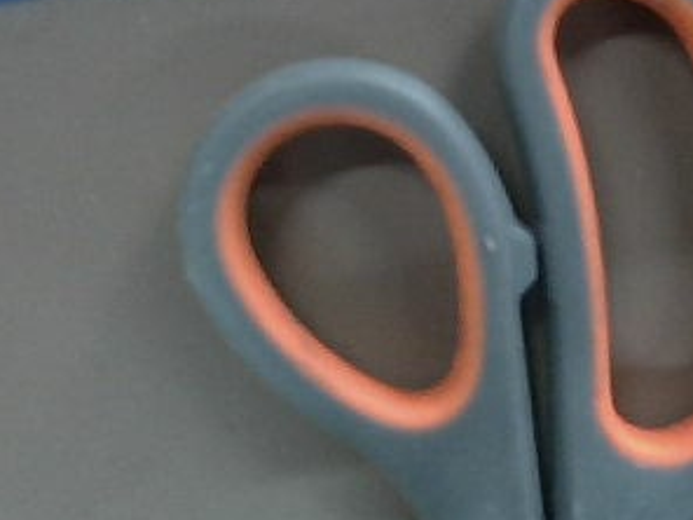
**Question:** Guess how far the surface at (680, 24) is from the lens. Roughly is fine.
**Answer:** 5 in

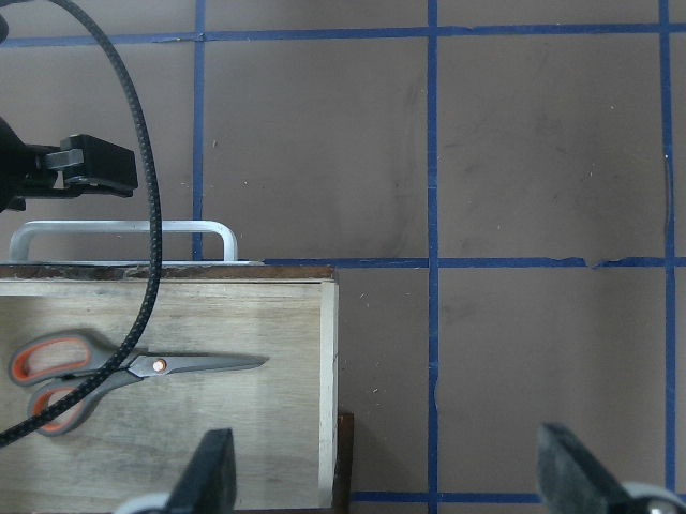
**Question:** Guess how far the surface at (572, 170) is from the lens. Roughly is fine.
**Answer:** 20 in

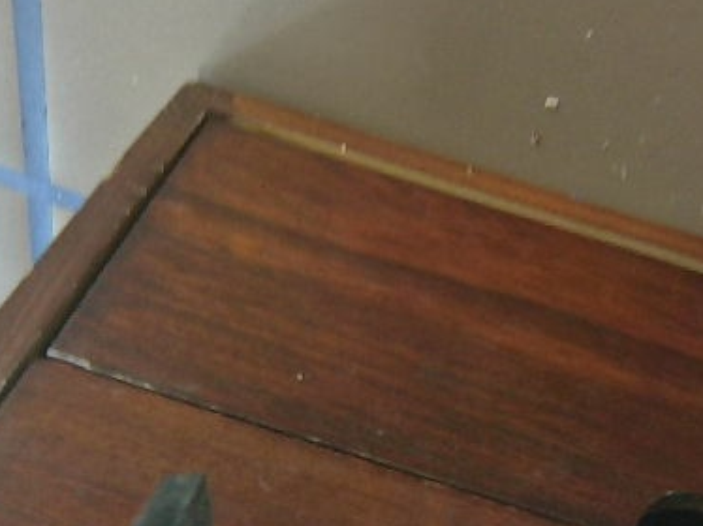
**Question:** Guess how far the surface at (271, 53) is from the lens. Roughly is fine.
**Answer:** 11 in

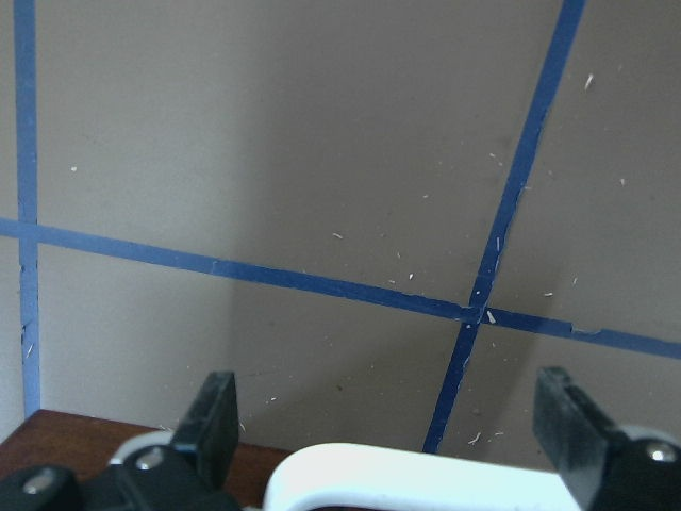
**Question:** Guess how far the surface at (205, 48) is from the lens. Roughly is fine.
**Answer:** 9 in

